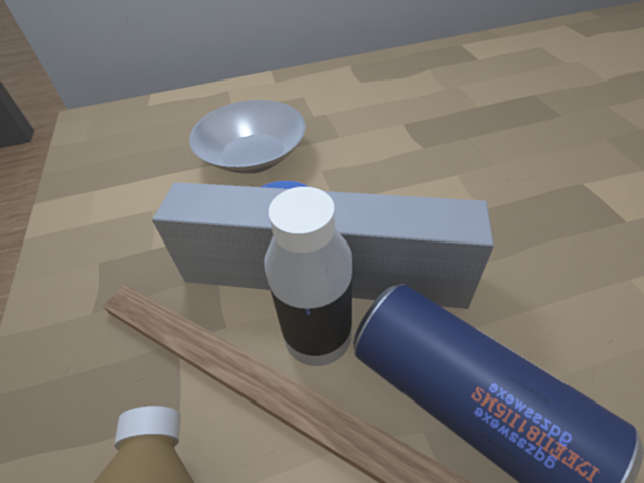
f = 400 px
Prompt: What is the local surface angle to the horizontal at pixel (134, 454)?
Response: 33 degrees.

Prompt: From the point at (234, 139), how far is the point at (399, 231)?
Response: 242 mm.

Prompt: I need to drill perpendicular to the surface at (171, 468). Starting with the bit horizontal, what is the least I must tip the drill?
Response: 28 degrees.

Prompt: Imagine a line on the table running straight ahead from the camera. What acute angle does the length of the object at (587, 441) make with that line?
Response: 45 degrees.

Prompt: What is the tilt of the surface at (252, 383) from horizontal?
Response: 0 degrees.

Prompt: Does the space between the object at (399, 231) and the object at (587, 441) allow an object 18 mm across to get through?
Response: Nope.

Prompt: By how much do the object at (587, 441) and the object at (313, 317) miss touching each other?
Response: 8 mm.

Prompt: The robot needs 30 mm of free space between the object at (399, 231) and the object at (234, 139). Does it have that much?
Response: Yep.

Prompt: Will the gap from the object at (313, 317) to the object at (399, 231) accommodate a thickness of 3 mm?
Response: Yep.

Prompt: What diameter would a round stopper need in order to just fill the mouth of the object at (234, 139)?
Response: 103 mm.

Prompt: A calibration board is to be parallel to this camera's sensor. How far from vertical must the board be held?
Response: 49 degrees.

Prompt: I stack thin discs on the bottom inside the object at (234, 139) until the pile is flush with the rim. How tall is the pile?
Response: 25 mm.

